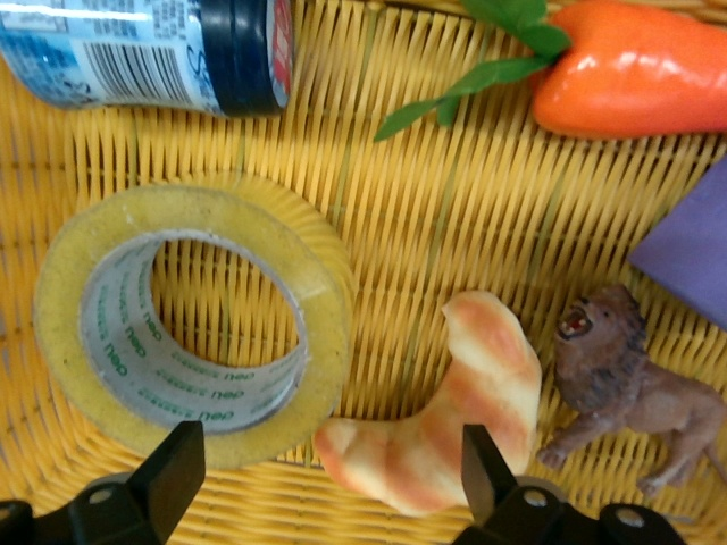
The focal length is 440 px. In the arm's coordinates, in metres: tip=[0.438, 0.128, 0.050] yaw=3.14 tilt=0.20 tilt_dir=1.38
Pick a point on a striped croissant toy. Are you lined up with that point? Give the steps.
Striped croissant toy: pixel (404, 462)
Where the gripper would land: (346, 366)
Offset right in the image ≈ 0.027 m
Offset up in the image ≈ -0.033 m
Image right, in the arm's axes = (cos(yaw), sin(yaw)) = (cos(3.14), sin(3.14)) = (-1.000, 0.002)
Image up, in the arm's axes = (-sin(yaw), cos(yaw)) = (-0.002, -1.000)
Move = offset right × image right + offset up × image up = 0.027 × (-1.000, 0.002) + (-0.033) × (-0.002, -1.000) = (-0.027, 0.033) m
New position = tip + move = (0.438, 0.128) + (-0.027, 0.033) = (0.411, 0.161) m
Distance to move = √((-0.027)² + 0.033²) = 0.043 m
Lined up (within 0.02 m)? 0.043 ≥ 0.02, so no
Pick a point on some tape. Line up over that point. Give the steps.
Tape: pixel (117, 363)
Where the gripper would land: (346, 366)
Offset right in the image ≈ -0.086 m
Offset up in the image ≈ 0.022 m
Image right, in the arm's axes = (cos(yaw), sin(yaw)) = (cos(3.14), sin(3.14)) = (-1.000, 0.002)
Image up, in the arm's axes = (-sin(yaw), cos(yaw)) = (-0.002, -1.000)
Move = offset right × image right + offset up × image up = -0.086 × (-1.000, 0.002) + 0.022 × (-0.002, -1.000) = (0.086, -0.022) m
New position = tip + move = (0.438, 0.128) + (0.086, -0.022) = (0.524, 0.106) m
Distance to move = √(0.086² + (-0.022)²) = 0.089 m
Lined up before moving (within 0.02 m)? 0.089 ≥ 0.02, so no
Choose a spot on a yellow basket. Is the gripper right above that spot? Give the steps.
Yellow basket: pixel (520, 212)
Where the gripper would land: (346, 366)
Offset right in the image ≈ 0.076 m
Offset up in the image ≈ 0.074 m
Image right, in the arm's axes = (cos(yaw), sin(yaw)) = (cos(3.14), sin(3.14)) = (-1.000, 0.002)
Image up, in the arm's axes = (-sin(yaw), cos(yaw)) = (-0.002, -1.000)
Move = offset right × image right + offset up × image up = 0.076 × (-1.000, 0.002) + 0.074 × (-0.002, -1.000) = (-0.076, -0.074) m
New position = tip + move = (0.438, 0.128) + (-0.076, -0.074) = (0.362, 0.054) m
Distance to move = √((-0.076)² + (-0.074)²) = 0.106 m
Lined up (within 0.02 m)? 0.106 ≥ 0.02, so no
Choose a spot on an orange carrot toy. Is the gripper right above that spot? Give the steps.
Orange carrot toy: pixel (634, 70)
Where the gripper would land: (346, 366)
Offset right in the image ≈ 0.096 m
Offset up in the image ≈ 0.124 m
Image right, in the arm's axes = (cos(yaw), sin(yaw)) = (cos(3.14), sin(3.14)) = (-1.000, 0.002)
Image up, in the arm's axes = (-sin(yaw), cos(yaw)) = (-0.002, -1.000)
Move = offset right × image right + offset up × image up = 0.096 × (-1.000, 0.002) + 0.124 × (-0.002, -1.000) = (-0.096, -0.124) m
New position = tip + move = (0.438, 0.128) + (-0.096, -0.124) = (0.342, 0.004) m
Distance to move = √((-0.096)² + (-0.124)²) = 0.157 m
Lined up (within 0.02 m)? 0.157 ≥ 0.02, so no
